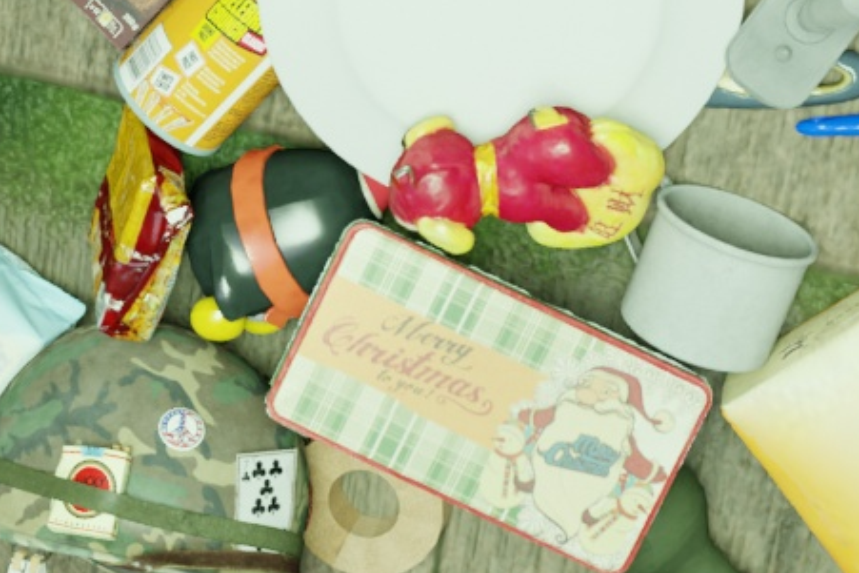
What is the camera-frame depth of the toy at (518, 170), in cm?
86.9
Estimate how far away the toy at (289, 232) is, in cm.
95.2
